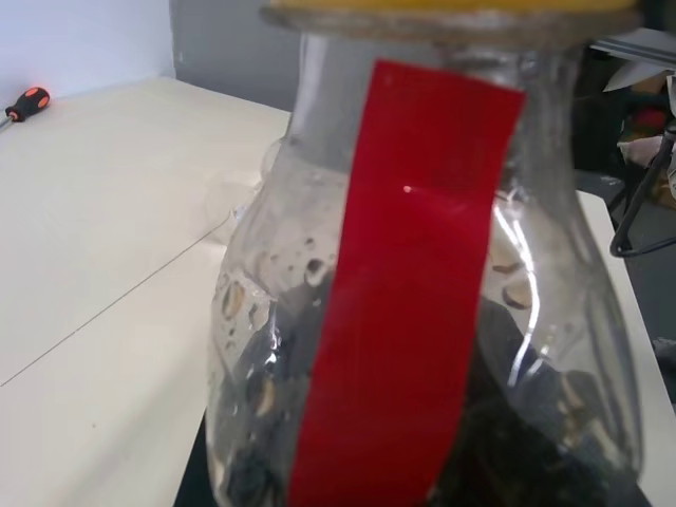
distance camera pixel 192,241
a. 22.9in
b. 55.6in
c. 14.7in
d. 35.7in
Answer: c. 14.7in
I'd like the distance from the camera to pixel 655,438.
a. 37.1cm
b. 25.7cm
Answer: b. 25.7cm
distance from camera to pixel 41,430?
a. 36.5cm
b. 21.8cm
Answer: b. 21.8cm
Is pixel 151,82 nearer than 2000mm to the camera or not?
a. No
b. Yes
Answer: b. Yes
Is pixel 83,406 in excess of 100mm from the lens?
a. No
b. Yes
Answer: b. Yes
